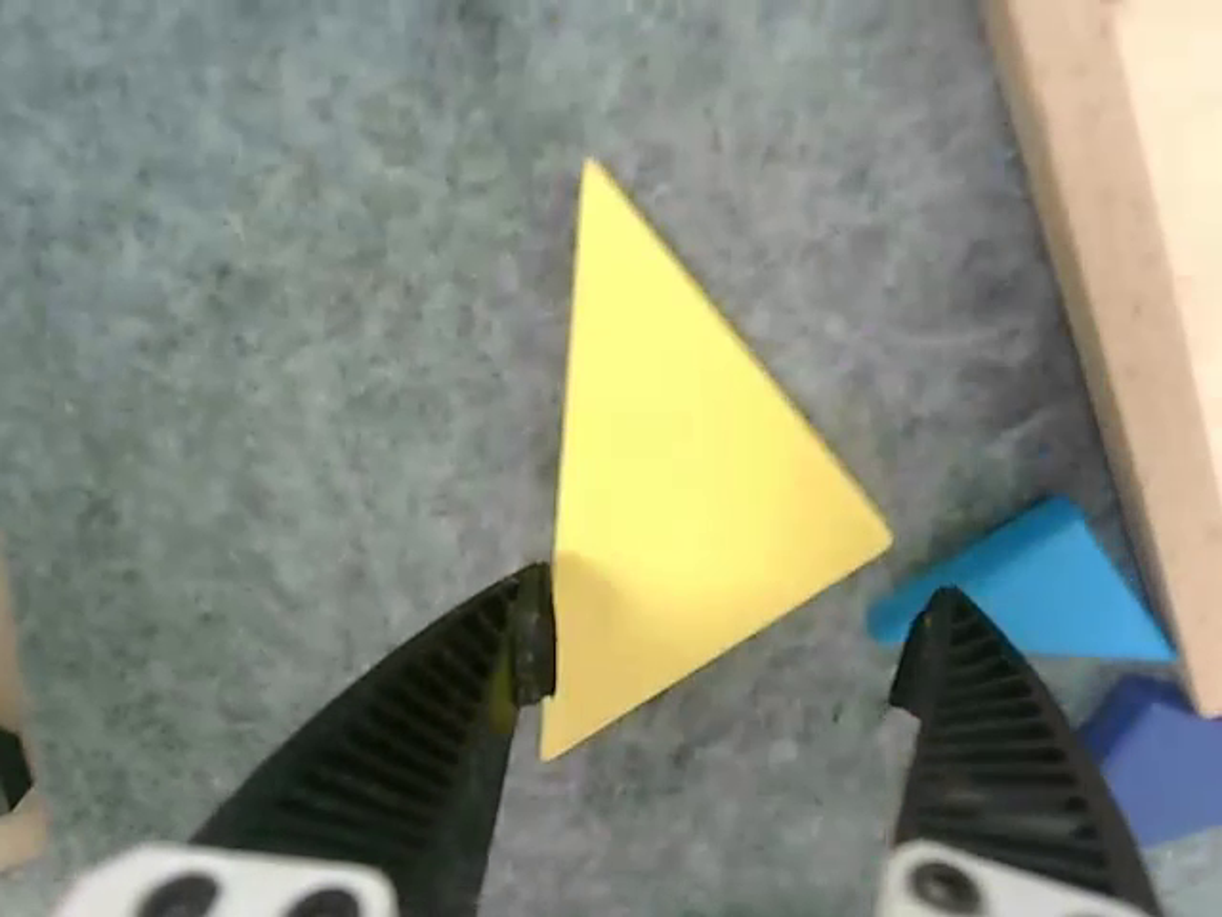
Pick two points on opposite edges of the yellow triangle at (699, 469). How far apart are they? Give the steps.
Physical size ≈ 4.4 cm
Opposite edges: (562, 460), (852, 480)
Apparent size = √((852 - 562)² + (480 - 460)²) = 291 px
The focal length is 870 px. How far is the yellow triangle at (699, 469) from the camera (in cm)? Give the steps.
Depth = focal length × physical size / apparent size = 870 × 4.4 / 291 = 13.2 cm
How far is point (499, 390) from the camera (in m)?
0.126
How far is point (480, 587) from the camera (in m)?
0.142
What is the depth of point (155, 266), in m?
0.116
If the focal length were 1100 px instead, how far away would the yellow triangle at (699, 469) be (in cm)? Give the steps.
Depth = focal length × physical size / apparent size = 1100 × 4.4 / 291 = 16.6 cm
